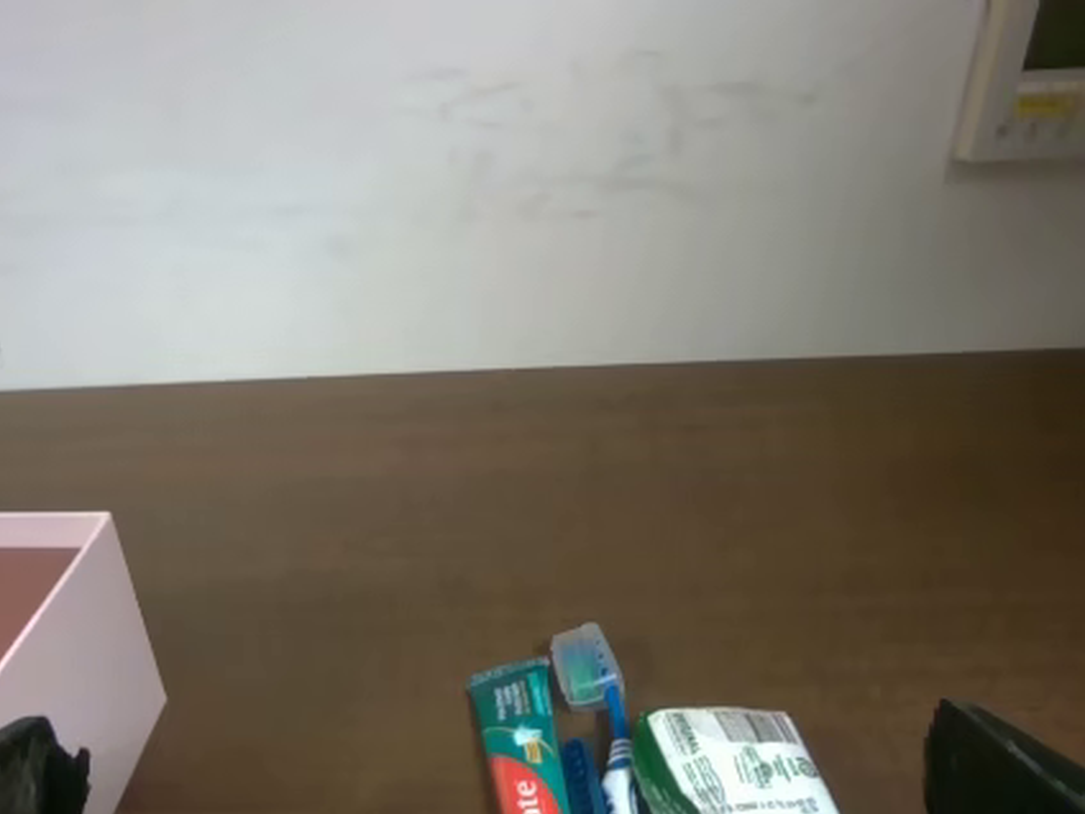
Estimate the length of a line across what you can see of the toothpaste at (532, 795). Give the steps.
True span: about 2.2 cm
Opposite edges: (500, 801), (565, 789)
Apparent span = sqrt((565 - 500)^2 + (801 - 789)^2) = 66 px
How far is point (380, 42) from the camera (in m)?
0.524
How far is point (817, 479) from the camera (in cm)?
47.7
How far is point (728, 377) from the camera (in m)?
0.606
